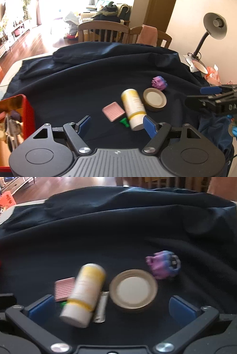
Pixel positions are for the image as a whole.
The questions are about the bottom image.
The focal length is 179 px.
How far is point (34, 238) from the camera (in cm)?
40.7
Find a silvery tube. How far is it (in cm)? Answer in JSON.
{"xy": [101, 308], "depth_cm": 28.5}
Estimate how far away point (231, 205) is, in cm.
29.6
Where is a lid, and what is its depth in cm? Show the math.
Pixel: (133, 288)
Edges: (109, 289), (157, 289)
Apparent size = 157 - 109 = 48 px
Physical size ≈ 7.8 cm
Distance = focal length * physical size / apparent size = 179 * 7.8 / 48 = 29.1 cm
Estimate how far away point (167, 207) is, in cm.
35.4
